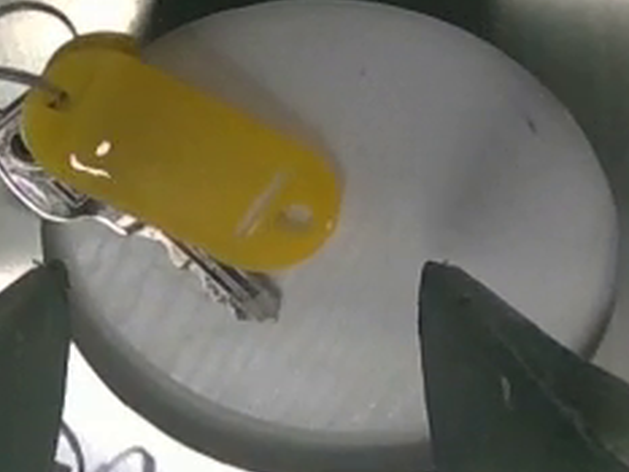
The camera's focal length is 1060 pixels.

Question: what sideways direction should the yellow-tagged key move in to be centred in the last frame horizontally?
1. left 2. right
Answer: 2

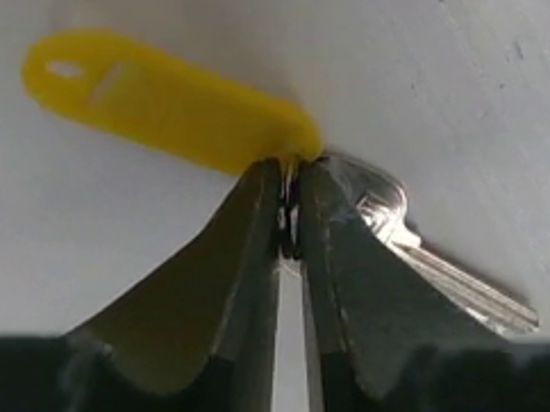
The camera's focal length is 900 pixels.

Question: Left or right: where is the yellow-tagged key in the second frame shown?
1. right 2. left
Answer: 2

